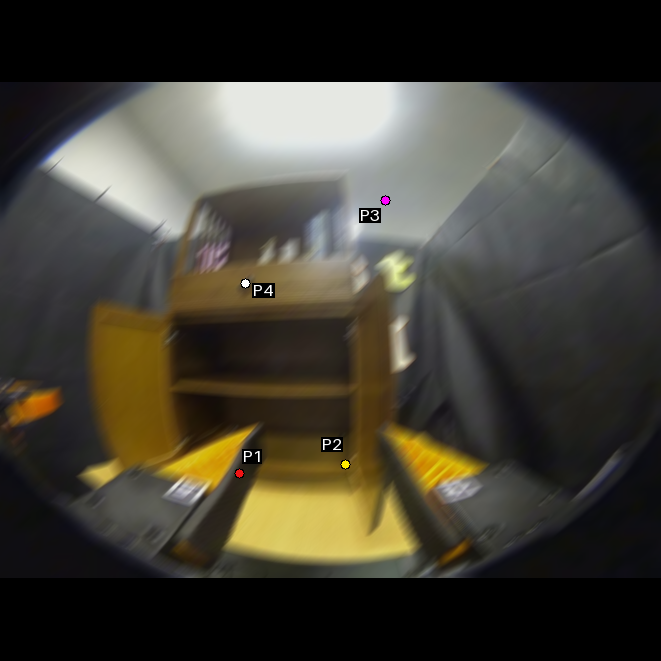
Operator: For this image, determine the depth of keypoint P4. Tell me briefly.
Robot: About 58.1cm from the camera.
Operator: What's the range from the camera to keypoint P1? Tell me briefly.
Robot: About 8.9cm from the camera.
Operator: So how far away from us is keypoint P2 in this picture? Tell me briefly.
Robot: About 61.4cm from the camera.
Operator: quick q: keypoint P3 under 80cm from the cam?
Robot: No
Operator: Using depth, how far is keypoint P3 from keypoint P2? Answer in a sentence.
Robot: My estimate is 206.6cm.
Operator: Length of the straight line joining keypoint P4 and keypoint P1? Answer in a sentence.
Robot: It comes to 56.9cm.
